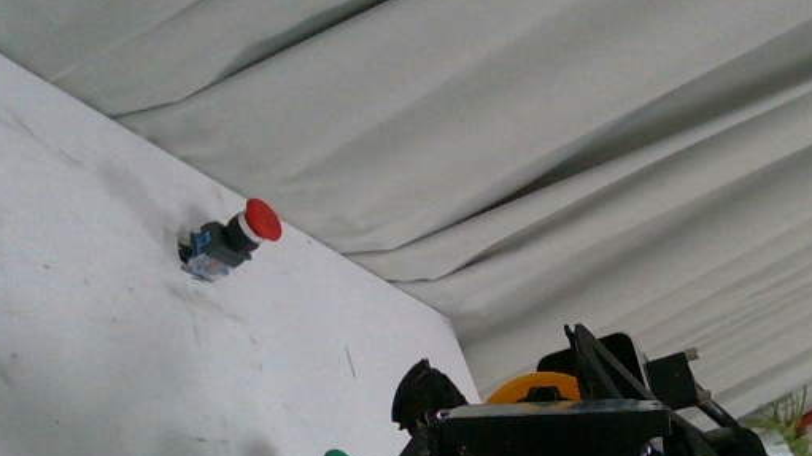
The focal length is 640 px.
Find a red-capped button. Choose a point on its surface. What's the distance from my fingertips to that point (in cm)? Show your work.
Where the fingertips would meet: pixel (548, 430), depth ≈ 10.2 cm
Red-capped button: pixel (259, 215), depth ≈ 50.3 cm
Forward = object depth - fingertip depth = 50.3 - 10.2 = 40.1 cm
Right of the fingertips ≈ -19.4 cm
Down from the fingertips ≈ -8.6 cm
Total distance = √(forward² + right² + down²) = √(40.1² + (-19.4)² + (-8.6)²) = 45.4 cm
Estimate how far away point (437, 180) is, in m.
0.699
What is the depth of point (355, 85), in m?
0.531
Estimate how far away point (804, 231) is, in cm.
110.4
